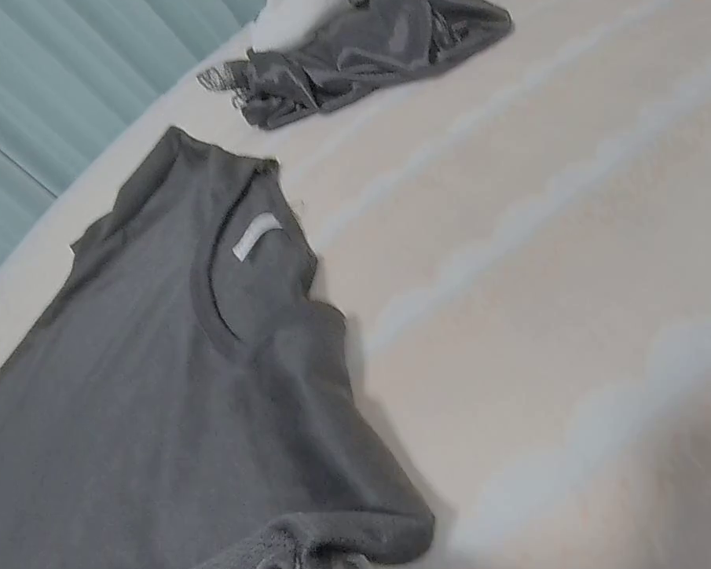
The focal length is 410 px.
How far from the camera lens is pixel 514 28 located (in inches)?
10.10

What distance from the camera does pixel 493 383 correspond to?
0.118 metres

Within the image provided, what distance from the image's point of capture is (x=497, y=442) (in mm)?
106

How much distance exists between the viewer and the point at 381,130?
24.8 centimetres

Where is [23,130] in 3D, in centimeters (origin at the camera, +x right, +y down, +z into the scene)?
(-123.9, -63.9, 122.5)

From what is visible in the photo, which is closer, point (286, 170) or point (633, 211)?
point (633, 211)

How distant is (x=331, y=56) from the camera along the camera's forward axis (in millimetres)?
288

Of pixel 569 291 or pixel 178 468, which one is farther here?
pixel 178 468

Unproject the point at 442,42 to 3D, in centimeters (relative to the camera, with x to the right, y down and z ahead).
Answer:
(6.1, -16.2, 25.6)

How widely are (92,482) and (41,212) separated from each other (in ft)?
5.805

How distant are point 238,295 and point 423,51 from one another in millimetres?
195

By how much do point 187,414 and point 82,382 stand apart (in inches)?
5.14

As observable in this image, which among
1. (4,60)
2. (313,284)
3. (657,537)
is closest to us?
(657,537)

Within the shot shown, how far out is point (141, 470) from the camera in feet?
0.513

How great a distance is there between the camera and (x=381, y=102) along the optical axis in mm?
272

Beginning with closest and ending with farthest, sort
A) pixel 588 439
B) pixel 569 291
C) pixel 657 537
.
pixel 657 537 → pixel 588 439 → pixel 569 291

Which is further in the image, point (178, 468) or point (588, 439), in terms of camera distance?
point (178, 468)

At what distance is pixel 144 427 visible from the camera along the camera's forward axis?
17.4 cm

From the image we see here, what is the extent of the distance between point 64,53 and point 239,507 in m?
1.700

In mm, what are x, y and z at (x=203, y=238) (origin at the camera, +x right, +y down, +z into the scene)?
(-100, -32, 259)

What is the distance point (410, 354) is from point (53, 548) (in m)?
0.210

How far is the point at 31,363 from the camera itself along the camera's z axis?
0.323 metres
